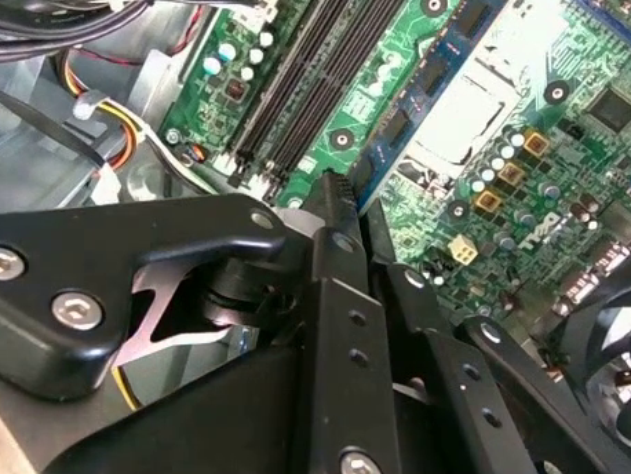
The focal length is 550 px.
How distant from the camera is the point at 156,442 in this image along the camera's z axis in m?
0.06

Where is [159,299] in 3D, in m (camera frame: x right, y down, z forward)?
(-0.028, 0.011, 0.098)

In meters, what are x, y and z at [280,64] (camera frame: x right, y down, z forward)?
(-0.016, -0.079, 0.251)

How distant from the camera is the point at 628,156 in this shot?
27.9cm

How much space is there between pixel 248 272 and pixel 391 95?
17.8 centimetres

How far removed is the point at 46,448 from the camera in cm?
6.5

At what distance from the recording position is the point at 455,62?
0.15m

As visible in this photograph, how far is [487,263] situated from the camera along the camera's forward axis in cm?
31.1

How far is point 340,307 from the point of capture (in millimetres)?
96

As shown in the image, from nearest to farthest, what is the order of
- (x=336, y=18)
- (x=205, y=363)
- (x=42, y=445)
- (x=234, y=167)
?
1. (x=42, y=445)
2. (x=336, y=18)
3. (x=234, y=167)
4. (x=205, y=363)

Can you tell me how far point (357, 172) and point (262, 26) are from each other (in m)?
0.11

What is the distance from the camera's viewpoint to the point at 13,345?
0.07 metres

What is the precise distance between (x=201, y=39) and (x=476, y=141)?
0.462 ft

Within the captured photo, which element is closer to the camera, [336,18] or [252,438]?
[252,438]

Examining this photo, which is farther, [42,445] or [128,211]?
[128,211]

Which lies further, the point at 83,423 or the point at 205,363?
the point at 205,363

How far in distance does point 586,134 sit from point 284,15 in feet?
0.52

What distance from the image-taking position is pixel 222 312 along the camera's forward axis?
11.2 cm

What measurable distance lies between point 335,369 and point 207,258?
3.6cm

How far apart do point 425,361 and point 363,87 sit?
189 millimetres

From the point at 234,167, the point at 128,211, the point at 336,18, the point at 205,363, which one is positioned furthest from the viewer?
the point at 205,363

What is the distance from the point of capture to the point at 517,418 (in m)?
0.11

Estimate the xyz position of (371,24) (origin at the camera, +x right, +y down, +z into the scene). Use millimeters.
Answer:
(25, -95, 246)
